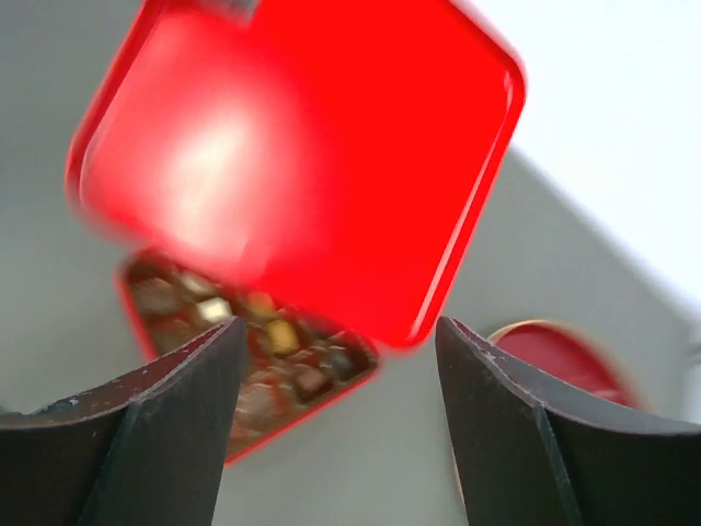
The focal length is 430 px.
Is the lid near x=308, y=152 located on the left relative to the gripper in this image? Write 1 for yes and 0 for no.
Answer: 1
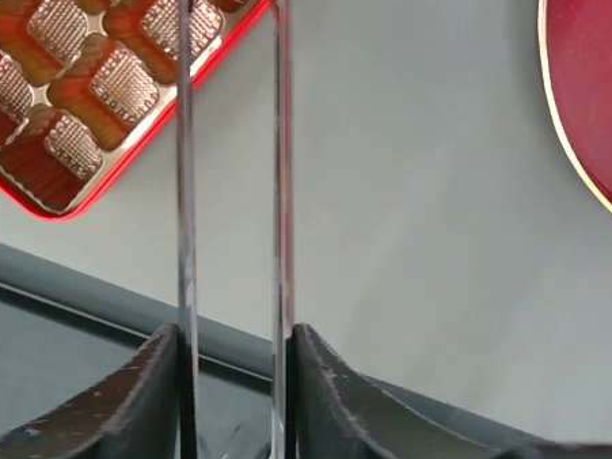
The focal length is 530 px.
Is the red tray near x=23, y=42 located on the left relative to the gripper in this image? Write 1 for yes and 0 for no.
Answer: 1
